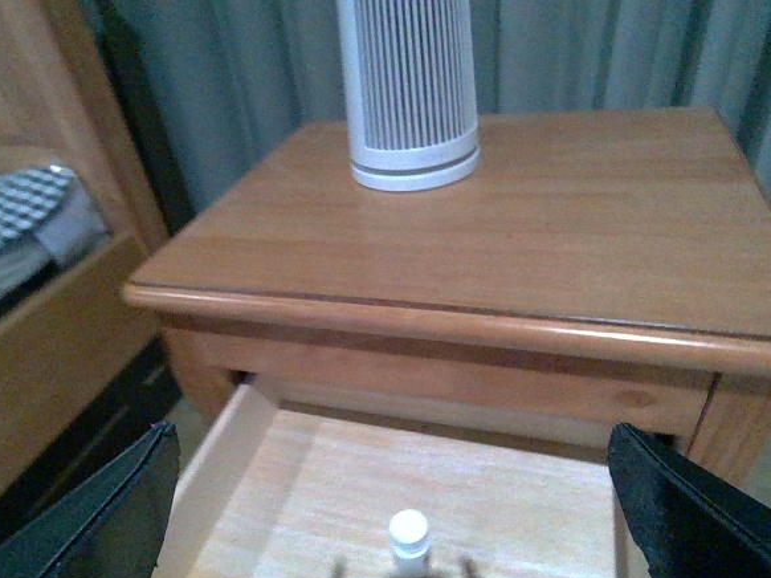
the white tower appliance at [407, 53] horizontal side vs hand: right
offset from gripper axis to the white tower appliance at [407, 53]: 4.0 cm right / 4.6 cm up
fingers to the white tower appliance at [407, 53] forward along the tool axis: 40.9 cm
